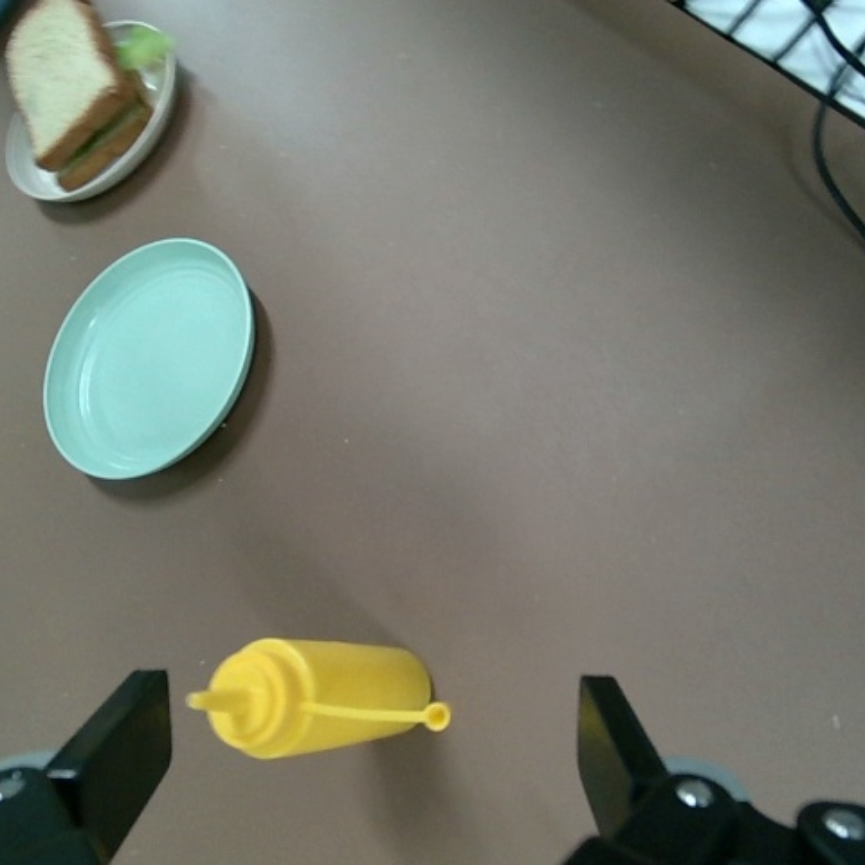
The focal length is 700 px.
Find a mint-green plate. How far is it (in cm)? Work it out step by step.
Location: (152, 352)
Opposite edges: (79, 467), (221, 252)
Span in the image = √((221 − 79)² + (467 − 252)²) = 258 px
Physical span ≈ 19.5 cm
Distance = focal length × physical span ÷ span in the image = 700 × 19.5 ÷ 258 = 52.9 cm
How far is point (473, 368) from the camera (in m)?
0.452
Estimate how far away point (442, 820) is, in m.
0.375
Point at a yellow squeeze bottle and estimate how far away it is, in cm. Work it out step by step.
Location: (283, 698)
Opposite edges: (307, 641), (325, 747)
Span in the image = √((325 − 307)² + (747 − 641)²) = 108 px
Physical span ≈ 4.5 cm
Distance = focal length × physical span ÷ span in the image = 700 × 4.5 ÷ 108 = 29.2 cm
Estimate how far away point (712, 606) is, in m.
0.360
